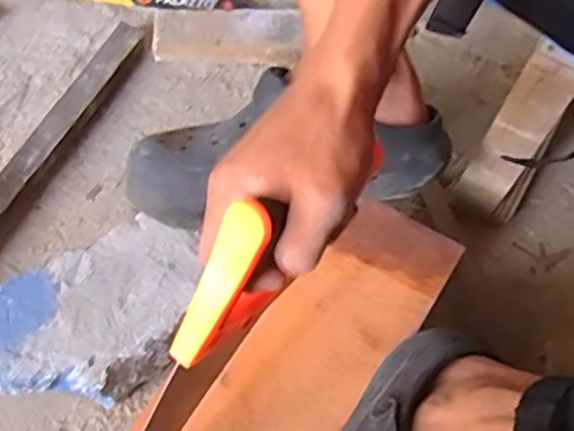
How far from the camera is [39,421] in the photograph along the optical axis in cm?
55.1

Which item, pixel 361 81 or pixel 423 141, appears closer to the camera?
pixel 361 81

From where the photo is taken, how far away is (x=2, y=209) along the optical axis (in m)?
0.61

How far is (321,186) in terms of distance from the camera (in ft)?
1.04

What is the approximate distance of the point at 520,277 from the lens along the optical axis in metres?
0.67

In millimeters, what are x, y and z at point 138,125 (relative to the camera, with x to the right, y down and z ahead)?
(-158, -94, 698)

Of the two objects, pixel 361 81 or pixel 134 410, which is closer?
pixel 361 81

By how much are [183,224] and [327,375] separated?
17.0 cm

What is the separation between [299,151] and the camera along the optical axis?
323 mm

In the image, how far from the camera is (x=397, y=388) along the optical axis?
0.46m

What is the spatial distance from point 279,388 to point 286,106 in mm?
249

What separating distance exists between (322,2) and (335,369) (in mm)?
280

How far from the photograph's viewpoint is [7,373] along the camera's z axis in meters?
0.50

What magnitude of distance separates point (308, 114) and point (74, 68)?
1.548ft

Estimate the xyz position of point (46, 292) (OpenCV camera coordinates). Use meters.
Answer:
(-0.200, 0.063, 0.526)

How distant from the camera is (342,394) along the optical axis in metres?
0.51

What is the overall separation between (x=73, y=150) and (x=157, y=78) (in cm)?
12.5

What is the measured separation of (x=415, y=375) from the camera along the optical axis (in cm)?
46.4

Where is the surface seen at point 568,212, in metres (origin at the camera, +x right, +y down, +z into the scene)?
(0.279, 0.000, 0.704)

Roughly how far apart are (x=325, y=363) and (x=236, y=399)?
0.246 feet
